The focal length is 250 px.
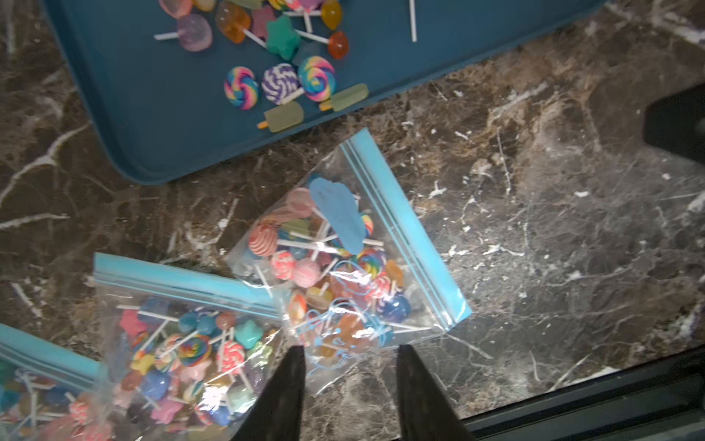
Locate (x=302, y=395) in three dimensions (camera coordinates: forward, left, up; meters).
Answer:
(0.092, 0.017, -0.061)

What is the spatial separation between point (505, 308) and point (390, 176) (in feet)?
0.451

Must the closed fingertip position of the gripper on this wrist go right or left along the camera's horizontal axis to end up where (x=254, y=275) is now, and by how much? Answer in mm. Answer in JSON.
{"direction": "left", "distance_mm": 74}

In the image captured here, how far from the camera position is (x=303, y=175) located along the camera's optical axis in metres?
0.195

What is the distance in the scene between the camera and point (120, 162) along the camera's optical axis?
0.190m

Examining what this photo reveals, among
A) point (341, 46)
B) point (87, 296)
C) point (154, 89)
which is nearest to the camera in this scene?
point (341, 46)

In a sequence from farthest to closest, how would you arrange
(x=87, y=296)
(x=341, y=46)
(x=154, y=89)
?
(x=87, y=296) → (x=154, y=89) → (x=341, y=46)

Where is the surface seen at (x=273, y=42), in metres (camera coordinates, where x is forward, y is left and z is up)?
(0.161, 0.050, 0.109)

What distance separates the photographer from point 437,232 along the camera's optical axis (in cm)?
19.5

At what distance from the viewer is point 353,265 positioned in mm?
180

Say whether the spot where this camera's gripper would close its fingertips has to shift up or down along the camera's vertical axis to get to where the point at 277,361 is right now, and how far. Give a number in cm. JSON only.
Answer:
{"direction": "down", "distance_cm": 6.8}

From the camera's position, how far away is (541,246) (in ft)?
0.624

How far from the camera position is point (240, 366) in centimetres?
20.3

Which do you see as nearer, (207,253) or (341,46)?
(341,46)

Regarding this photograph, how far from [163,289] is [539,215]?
301 mm

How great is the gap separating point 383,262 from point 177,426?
21.8 cm

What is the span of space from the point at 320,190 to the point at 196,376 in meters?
0.174

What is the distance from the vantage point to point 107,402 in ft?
0.714

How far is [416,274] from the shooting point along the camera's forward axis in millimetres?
191

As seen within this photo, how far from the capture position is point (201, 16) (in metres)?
0.171

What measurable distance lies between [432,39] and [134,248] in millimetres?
284

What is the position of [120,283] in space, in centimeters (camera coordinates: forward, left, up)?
(19.7, 18.3, -4.7)

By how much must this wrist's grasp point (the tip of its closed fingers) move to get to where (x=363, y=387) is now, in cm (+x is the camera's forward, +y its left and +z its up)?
(12.5, -1.3, -8.9)

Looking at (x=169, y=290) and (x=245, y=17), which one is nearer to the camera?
(x=245, y=17)

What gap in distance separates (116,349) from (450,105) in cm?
32.2

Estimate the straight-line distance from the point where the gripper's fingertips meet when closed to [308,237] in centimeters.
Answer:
9.4

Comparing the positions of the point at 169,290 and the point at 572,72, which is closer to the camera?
the point at 572,72
